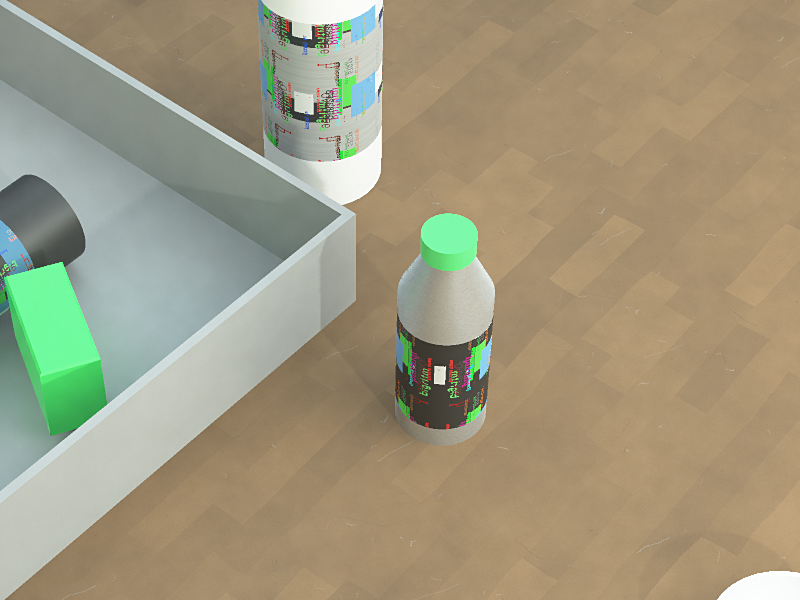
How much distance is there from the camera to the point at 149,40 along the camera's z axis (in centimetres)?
134.6

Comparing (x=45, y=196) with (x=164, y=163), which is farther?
(x=164, y=163)

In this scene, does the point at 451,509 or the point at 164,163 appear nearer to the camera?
the point at 451,509

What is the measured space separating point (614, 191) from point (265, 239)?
9.10 inches

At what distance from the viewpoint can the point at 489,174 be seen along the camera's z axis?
1260 mm

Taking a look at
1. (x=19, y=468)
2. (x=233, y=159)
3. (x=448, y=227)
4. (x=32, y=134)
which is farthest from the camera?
(x=32, y=134)

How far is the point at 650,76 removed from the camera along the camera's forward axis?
1329 mm

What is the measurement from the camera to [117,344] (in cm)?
115.1

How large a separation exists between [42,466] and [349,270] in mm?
245

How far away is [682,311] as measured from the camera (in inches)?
46.49

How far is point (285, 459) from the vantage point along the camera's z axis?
1.10 m

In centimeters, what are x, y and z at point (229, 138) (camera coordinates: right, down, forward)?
(-10.3, -9.8, 116.9)

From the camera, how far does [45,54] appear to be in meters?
1.25

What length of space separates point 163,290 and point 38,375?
13.5 centimetres

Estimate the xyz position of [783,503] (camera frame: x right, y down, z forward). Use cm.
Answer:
(21.5, 11.4, 108.3)

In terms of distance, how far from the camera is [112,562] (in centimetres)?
104.9

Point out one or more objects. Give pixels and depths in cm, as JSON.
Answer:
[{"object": "bottle", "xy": [444, 335], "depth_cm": 103.7}]

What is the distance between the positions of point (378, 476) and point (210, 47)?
1.285 ft
